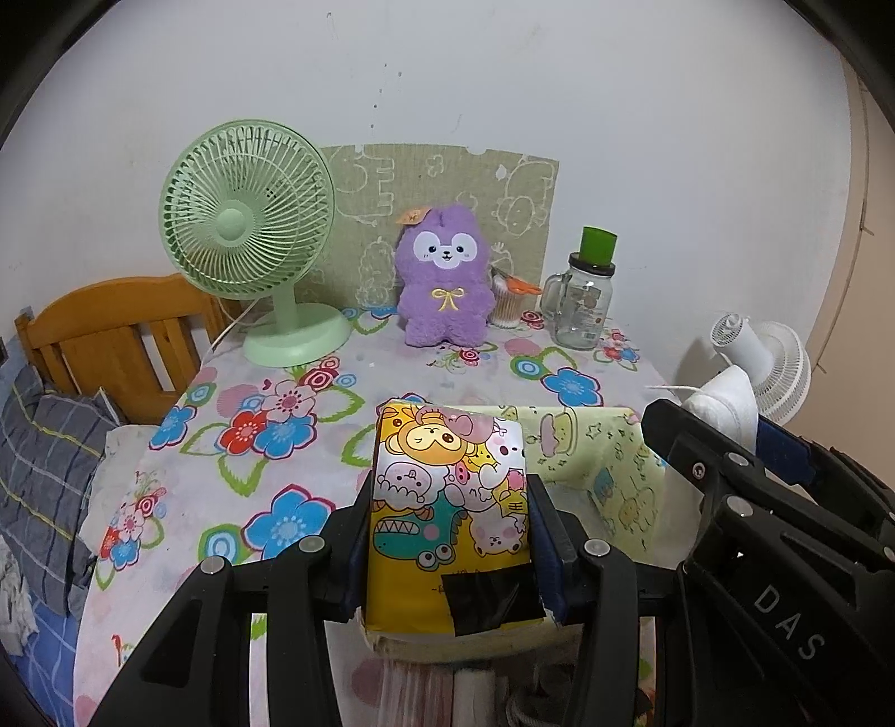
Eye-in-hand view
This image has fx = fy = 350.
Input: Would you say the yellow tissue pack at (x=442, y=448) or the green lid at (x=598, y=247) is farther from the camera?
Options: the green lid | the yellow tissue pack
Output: the green lid
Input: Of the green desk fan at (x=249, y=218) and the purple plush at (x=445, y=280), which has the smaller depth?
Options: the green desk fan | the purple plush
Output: the green desk fan
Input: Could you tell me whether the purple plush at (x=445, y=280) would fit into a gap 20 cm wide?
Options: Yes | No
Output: Yes
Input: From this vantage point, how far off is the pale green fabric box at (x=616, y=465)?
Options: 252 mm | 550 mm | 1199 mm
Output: 252 mm
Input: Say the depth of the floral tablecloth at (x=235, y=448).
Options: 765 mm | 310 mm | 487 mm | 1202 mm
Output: 310 mm
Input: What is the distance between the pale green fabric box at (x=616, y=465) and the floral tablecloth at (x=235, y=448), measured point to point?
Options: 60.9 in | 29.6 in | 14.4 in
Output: 14.4 in
